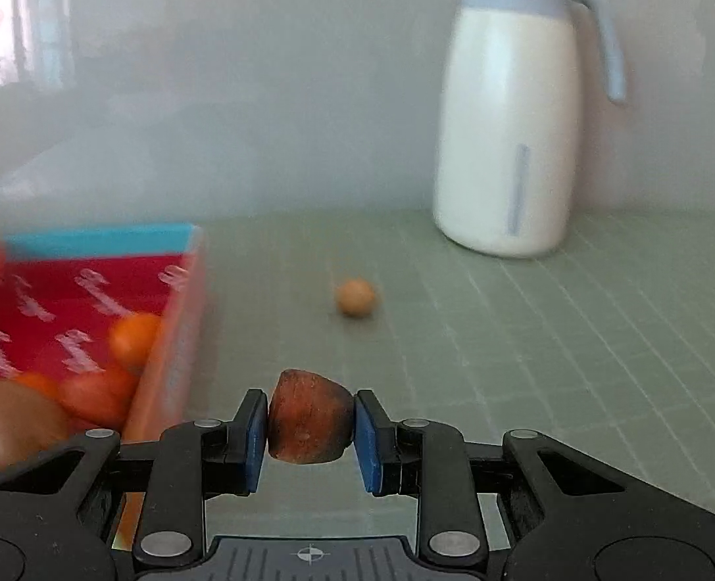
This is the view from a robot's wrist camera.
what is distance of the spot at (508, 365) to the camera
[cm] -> 29.4 centimetres.
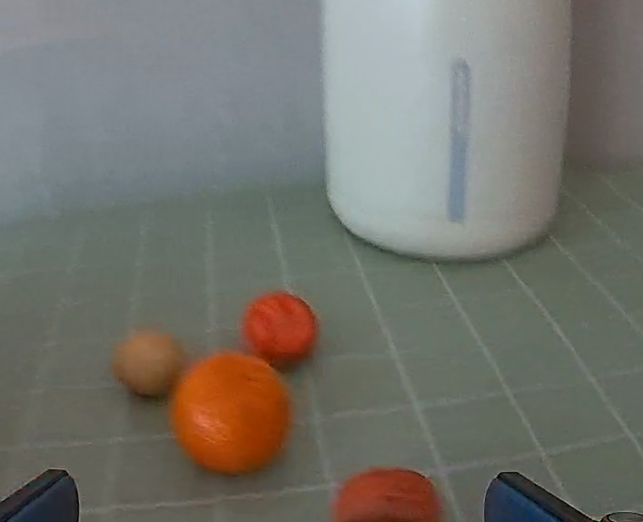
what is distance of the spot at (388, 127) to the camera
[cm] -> 31.1 centimetres.
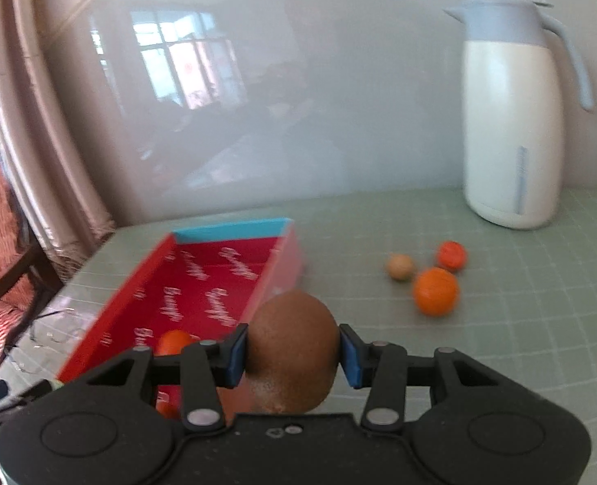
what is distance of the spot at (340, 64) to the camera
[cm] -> 36.7 centimetres.
